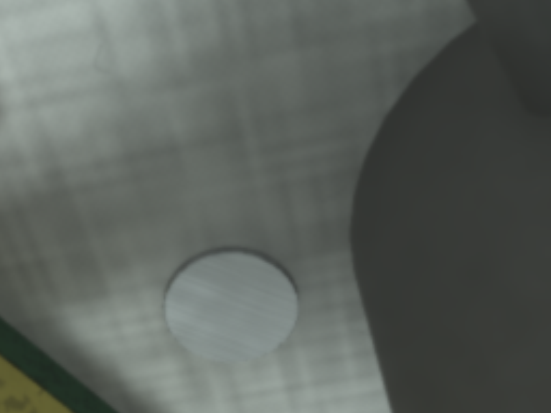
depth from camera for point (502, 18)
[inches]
2.7 inches
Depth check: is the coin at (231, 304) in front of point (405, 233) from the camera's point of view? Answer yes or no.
No
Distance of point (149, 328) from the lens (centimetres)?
11.7 centimetres
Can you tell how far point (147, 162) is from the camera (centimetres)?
10.3 centimetres
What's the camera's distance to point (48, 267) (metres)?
0.110 metres
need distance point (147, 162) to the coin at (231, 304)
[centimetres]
2.5 centimetres
